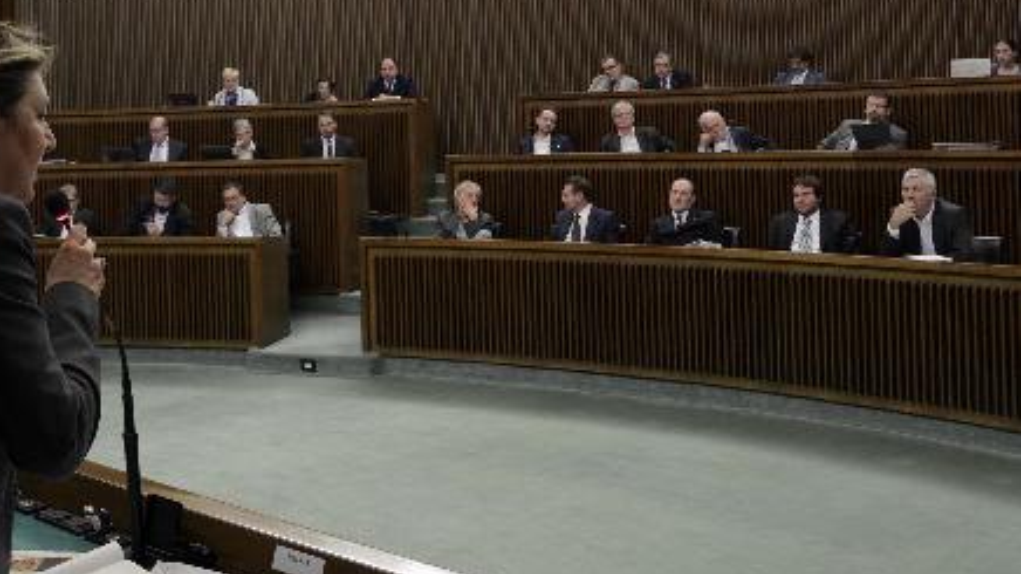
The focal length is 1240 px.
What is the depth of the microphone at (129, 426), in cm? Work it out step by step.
Edge pixels: (119, 330), (139, 564)
Physical span across the view ≈ 26.4 cm
Apparent span = √((139 - 119)² + (564 - 330)²) = 235 px
Depth = focal length × physical span / apparent span = 1240 × 26.4 / 235 = 139.3 cm
